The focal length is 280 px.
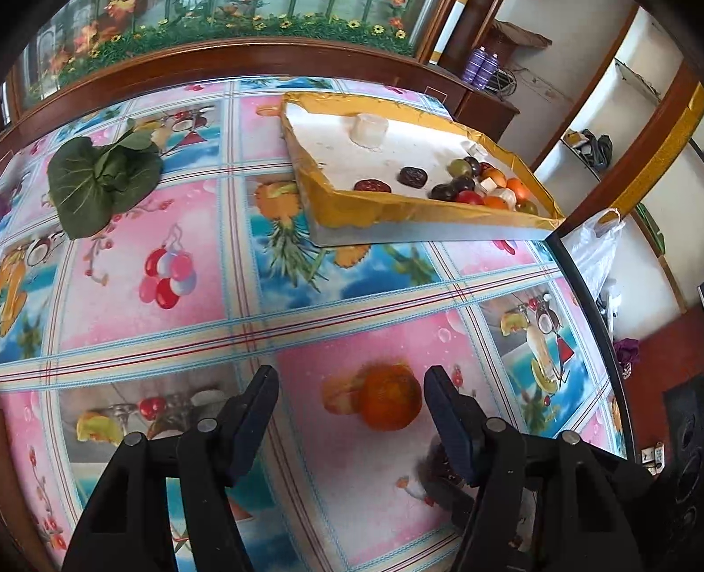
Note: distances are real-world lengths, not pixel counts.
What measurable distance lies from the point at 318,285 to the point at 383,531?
147 millimetres

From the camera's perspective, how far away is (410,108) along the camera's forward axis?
11.03 inches

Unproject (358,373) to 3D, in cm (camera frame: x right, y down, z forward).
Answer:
(0.4, 4.7, 14.2)

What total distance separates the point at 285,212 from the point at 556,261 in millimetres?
307

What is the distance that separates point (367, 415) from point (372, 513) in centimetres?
5.6

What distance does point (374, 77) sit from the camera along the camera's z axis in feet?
3.048

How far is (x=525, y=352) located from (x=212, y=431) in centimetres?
21.3

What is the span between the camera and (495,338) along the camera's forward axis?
0.179 m

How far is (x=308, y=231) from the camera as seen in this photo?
0.603 ft

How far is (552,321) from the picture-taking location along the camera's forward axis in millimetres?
209

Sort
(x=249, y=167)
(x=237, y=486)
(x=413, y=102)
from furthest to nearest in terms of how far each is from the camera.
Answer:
(x=413, y=102) → (x=249, y=167) → (x=237, y=486)

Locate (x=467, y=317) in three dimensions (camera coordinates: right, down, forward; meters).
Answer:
(0.082, 0.021, 0.182)

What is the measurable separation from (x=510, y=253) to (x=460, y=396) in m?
0.204

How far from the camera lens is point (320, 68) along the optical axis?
0.821 metres

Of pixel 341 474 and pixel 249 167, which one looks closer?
pixel 341 474

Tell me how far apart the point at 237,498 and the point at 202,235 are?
0.156m

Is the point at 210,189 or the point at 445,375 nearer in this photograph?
the point at 445,375

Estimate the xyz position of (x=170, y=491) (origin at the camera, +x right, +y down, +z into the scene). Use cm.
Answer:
(-8.9, 9.8, 8.2)

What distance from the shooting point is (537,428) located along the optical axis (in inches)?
5.85

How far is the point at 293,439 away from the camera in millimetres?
116

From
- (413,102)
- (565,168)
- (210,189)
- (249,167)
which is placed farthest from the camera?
(565,168)

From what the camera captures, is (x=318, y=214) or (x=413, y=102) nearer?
(x=318, y=214)

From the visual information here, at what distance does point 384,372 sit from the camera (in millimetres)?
129
